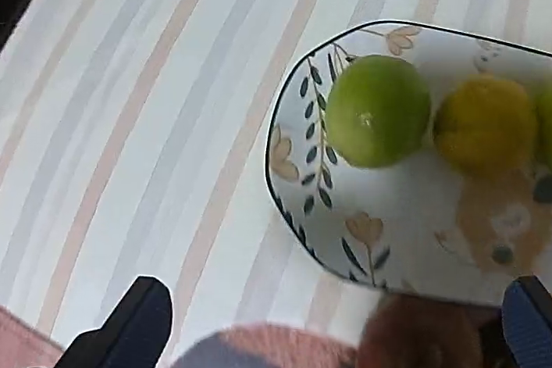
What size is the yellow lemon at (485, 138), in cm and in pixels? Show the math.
Actual size ≈ 5.3 cm
Edges: (485, 75), (485, 176)
Size in the image = 176 - 75 = 101 px
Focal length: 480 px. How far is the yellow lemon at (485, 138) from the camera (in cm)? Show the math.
Distance from the camera = focal length · actual size / size in the image = 480 · 5.3 / 101 = 25.2 cm
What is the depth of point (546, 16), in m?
0.32
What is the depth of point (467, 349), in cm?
20.5
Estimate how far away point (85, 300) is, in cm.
25.9
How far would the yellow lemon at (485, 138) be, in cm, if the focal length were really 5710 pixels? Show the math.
Distance from the camera = focal length · actual size / size in the image = 5710 · 5.3 / 101 = 299.6 cm
